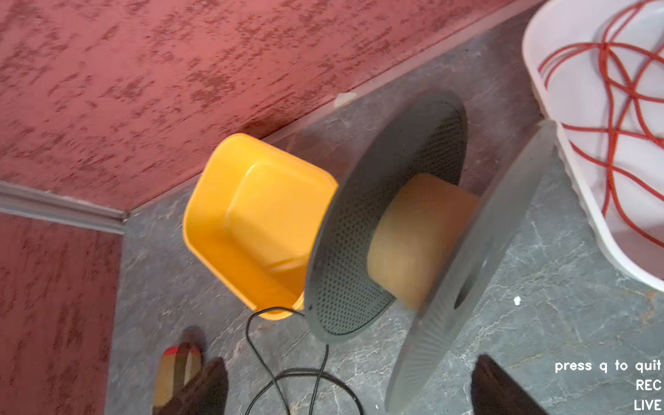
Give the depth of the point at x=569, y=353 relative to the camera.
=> ~0.243 m.
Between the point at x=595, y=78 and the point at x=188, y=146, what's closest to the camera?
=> The point at x=595, y=78.
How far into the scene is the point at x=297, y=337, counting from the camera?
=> ~0.377 m.
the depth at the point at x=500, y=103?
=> ~0.319 m.
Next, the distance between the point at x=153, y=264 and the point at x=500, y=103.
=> ~0.596 m.
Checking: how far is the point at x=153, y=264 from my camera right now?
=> ~0.564 m.
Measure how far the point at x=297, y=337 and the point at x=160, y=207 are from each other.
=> ~0.391 m.
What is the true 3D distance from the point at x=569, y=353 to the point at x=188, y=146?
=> ~0.556 m.
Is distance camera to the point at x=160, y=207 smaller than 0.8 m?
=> Yes.
